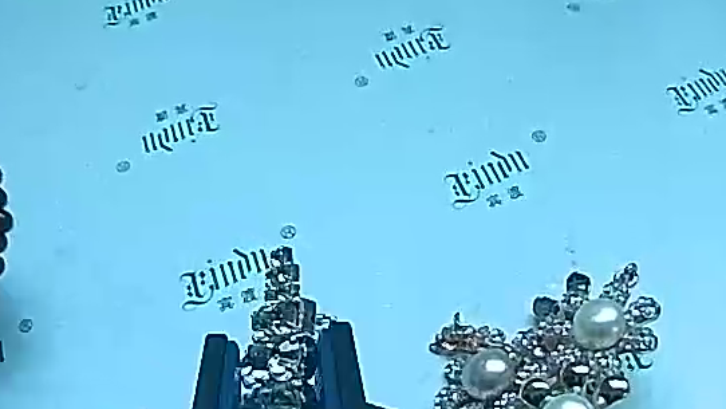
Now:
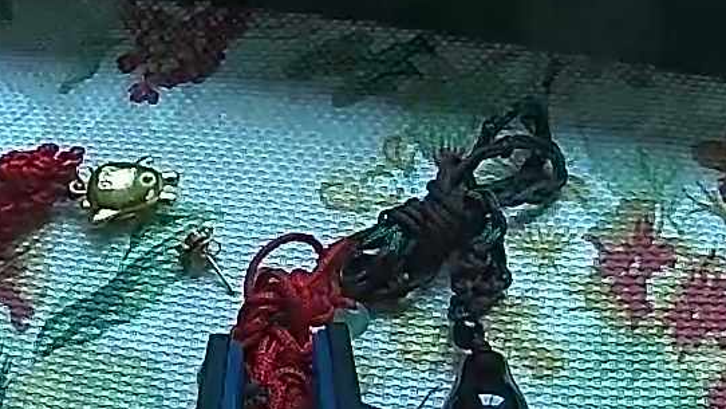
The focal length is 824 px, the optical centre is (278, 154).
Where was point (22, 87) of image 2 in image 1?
out of view
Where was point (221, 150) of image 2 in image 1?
out of view
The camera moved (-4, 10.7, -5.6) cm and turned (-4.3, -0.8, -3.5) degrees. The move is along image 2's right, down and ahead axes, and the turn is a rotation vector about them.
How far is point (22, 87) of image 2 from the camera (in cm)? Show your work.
Match in image 1: out of view, so can't triangulate
Depth ≈ 18.6 cm
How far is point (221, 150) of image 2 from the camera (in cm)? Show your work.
Match in image 1: out of view, so can't triangulate
Depth ≈ 16.9 cm
